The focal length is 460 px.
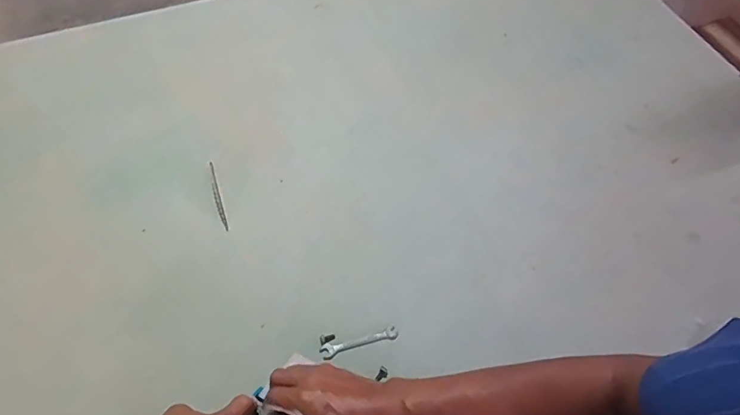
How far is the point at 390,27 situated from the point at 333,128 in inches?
13.05

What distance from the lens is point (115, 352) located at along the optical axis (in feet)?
2.20

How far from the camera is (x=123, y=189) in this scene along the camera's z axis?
2.470ft

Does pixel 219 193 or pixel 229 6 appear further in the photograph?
pixel 229 6

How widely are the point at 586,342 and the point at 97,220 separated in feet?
2.52

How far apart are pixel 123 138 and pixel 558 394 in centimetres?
77.8

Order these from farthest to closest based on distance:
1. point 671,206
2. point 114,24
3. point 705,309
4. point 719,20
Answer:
point 719,20 → point 114,24 → point 671,206 → point 705,309

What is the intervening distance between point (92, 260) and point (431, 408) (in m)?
0.54

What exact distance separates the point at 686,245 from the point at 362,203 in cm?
56.2

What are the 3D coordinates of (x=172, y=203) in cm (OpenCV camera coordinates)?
(-33.0, -0.7, 77.3)

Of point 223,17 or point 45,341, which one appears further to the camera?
point 223,17

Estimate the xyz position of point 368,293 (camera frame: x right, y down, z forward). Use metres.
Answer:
(-0.002, 0.136, 0.728)

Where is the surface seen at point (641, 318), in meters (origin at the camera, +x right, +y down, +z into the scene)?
(0.422, 0.173, 0.715)

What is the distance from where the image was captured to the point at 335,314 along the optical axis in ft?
2.33

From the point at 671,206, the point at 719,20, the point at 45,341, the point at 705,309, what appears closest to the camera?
the point at 45,341

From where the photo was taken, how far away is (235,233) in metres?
0.77

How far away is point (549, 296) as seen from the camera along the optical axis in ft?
2.40

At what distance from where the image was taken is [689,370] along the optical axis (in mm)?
352

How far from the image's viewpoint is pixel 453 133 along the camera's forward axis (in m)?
0.92

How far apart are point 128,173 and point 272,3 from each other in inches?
21.16

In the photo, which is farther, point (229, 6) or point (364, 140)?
point (229, 6)

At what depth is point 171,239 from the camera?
735mm

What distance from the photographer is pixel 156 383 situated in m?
0.67
